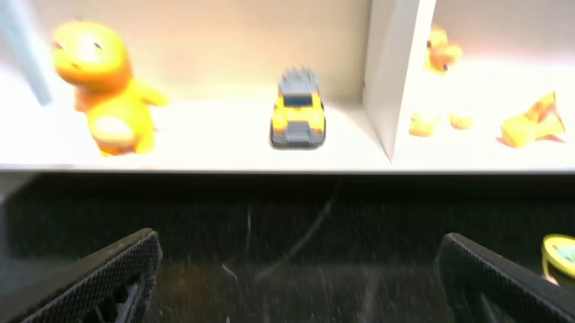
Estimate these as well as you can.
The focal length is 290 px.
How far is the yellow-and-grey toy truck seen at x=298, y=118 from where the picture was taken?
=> 0.312 m
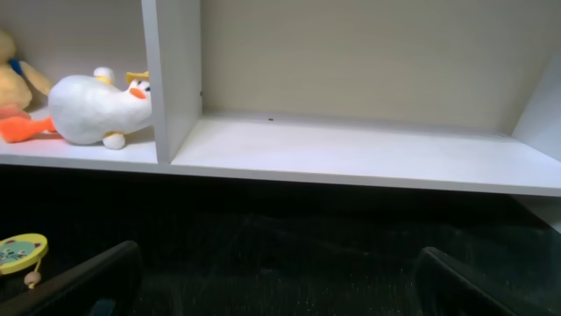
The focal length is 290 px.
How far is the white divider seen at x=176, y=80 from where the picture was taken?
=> 0.312 m
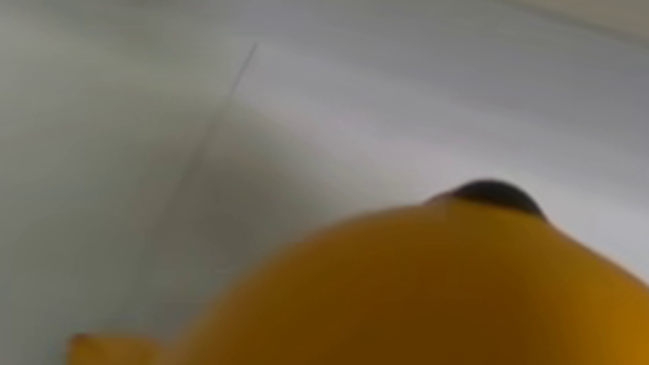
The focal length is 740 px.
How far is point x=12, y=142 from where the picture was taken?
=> 0.202 m
